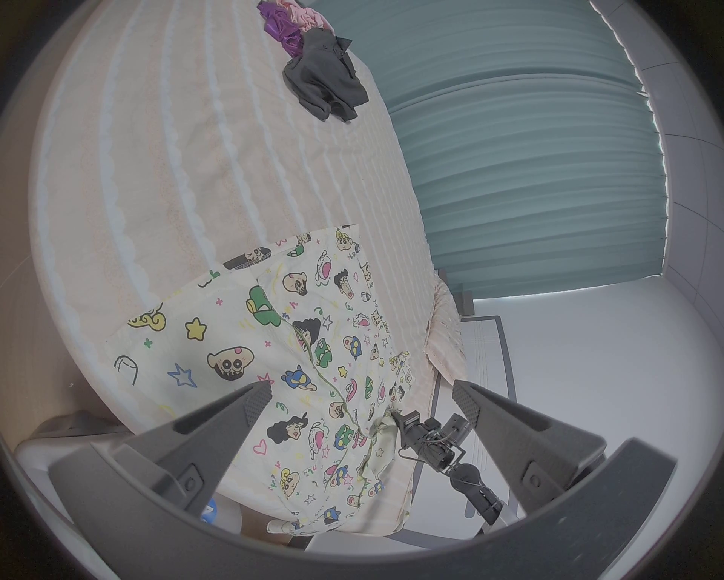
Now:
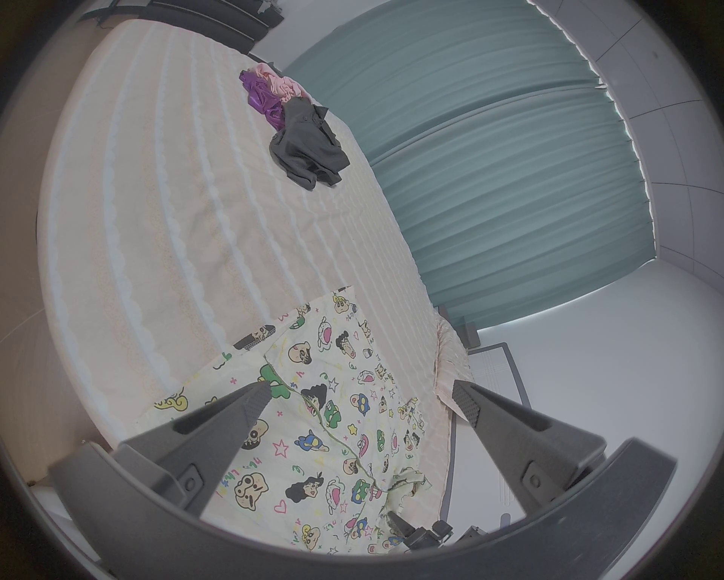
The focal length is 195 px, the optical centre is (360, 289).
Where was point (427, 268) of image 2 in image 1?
[432, 229]
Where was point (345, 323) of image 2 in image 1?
[346, 261]
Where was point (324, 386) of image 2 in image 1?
[317, 321]
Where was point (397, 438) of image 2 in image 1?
[384, 388]
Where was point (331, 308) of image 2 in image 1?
[333, 243]
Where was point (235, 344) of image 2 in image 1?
[225, 263]
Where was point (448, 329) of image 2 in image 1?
[445, 292]
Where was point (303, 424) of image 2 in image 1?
[291, 358]
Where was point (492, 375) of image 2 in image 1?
[481, 345]
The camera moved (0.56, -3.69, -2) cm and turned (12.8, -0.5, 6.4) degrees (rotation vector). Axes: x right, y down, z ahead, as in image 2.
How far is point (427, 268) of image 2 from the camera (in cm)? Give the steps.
Same point in image 1: (432, 229)
Lens distortion: small
With the camera's turn undone = (432, 229) rotated by (-12.8, 0.5, -6.4) degrees = (426, 267)
Disparity in x = 426 - 427 = -1 px, too small to triangulate
Estimated depth ≈ 162.4 cm
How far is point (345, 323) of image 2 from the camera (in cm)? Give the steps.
Same point in image 1: (346, 261)
Lens distortion: small
With the camera's turn undone = (346, 261) rotated by (-12.8, 0.5, -6.4) degrees = (347, 306)
Disparity in y = 306 - 323 = -17 px
Pixels from centre = 306 - 289 = 17 px
Depth = (focal length * move down - pixels from centre * move ahead) / disparity = (195 * (-3.69) - 17 * (-2)) / (-17) = (-719.55 - (-34)) / (-17) = -685.55 / (-17) = 40.3 cm
